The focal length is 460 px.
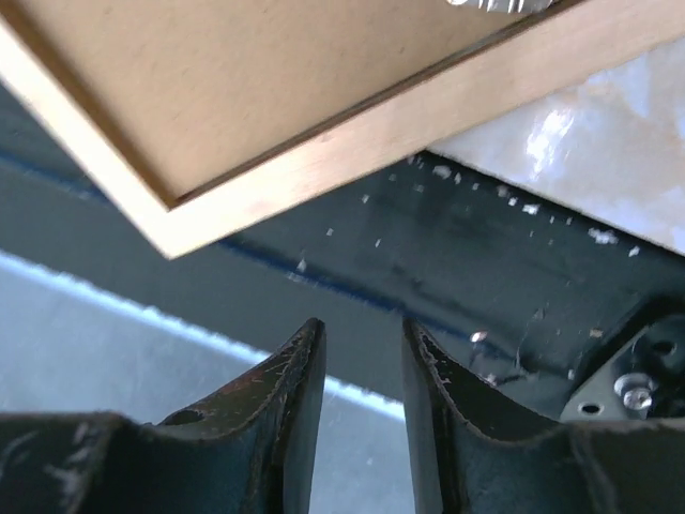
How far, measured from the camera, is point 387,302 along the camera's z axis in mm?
174

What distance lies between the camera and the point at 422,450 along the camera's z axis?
0.09 m

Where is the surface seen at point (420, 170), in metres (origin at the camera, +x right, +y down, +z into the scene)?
(0.024, -0.026, 0.138)

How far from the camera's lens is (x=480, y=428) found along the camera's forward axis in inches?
2.47

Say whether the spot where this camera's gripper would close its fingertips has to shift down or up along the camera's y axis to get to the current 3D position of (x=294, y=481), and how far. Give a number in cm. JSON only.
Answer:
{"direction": "down", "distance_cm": 2.2}

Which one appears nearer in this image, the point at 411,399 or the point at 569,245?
the point at 411,399

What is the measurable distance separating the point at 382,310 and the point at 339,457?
0.12 m

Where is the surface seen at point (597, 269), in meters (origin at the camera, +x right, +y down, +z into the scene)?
(0.083, 0.004, 0.144)

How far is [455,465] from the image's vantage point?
0.189 ft

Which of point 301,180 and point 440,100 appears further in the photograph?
point 301,180

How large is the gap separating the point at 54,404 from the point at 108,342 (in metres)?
0.10

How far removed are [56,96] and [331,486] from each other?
0.24m

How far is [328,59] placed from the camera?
4.56 inches

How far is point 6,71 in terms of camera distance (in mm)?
136

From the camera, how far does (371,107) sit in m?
0.12

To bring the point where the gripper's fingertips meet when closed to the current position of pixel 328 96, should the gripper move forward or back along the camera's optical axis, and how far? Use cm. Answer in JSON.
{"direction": "back", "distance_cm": 2.7}

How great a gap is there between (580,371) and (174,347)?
7.11 inches

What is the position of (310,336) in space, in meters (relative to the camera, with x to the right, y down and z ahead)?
(-0.008, 0.021, 0.121)

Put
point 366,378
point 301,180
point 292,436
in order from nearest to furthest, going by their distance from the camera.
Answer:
1. point 292,436
2. point 301,180
3. point 366,378

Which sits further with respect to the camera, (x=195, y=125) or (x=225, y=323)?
(x=225, y=323)

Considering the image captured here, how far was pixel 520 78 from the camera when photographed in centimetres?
10.2

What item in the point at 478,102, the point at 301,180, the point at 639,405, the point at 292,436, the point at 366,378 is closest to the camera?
the point at 292,436

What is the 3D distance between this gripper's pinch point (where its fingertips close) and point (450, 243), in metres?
0.04

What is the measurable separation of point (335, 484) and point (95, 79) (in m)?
0.24

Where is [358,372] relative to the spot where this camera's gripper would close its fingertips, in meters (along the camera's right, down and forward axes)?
(0.000, 0.029, 0.055)

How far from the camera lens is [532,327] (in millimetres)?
165

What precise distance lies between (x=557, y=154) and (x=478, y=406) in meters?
0.08
